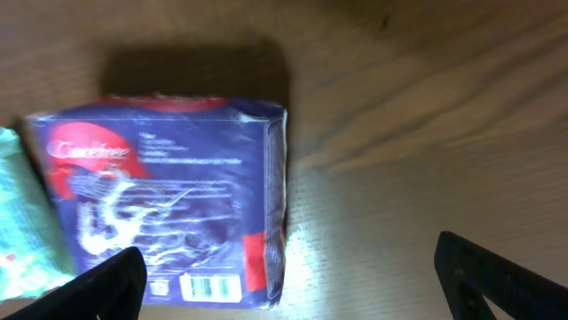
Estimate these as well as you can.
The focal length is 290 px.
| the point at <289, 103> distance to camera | 184 mm |
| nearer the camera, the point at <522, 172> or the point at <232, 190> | the point at <232, 190> |
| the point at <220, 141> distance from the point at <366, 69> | 99 mm |
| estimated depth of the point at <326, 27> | 169 mm |
